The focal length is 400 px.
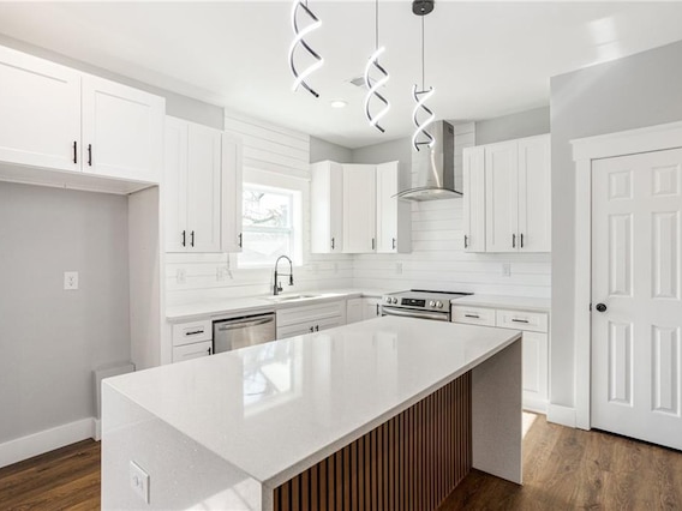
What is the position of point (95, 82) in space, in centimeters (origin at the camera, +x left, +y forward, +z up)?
(155, 253, 109)

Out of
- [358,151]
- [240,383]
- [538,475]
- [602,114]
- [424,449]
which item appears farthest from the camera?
[358,151]

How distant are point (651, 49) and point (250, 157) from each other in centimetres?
337

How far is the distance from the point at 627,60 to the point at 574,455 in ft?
9.16

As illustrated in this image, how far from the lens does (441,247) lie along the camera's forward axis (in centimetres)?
459

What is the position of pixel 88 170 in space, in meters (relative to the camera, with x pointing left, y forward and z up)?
(1.57, 2.49, 0.53)

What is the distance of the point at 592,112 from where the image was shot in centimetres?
304

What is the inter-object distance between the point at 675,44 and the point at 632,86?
1.05 ft

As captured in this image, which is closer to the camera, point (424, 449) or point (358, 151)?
point (424, 449)

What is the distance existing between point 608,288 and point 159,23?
3551 millimetres

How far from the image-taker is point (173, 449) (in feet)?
3.56

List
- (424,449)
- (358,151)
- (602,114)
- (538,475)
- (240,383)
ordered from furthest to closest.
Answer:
(358,151) > (602,114) > (538,475) > (424,449) > (240,383)

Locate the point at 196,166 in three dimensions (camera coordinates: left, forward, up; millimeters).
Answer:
(1187, 3297, 734)

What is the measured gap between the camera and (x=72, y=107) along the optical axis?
2433mm

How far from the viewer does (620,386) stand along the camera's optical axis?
2.95m

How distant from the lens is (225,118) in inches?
152

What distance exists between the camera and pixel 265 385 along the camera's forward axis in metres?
1.41

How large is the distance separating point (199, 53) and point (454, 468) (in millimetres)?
3140

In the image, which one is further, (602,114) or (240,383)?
(602,114)

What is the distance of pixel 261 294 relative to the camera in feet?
13.9

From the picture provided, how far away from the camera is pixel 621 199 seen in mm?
2936

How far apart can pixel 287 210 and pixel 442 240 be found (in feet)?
5.95

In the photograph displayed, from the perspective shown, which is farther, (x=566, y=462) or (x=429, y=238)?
(x=429, y=238)
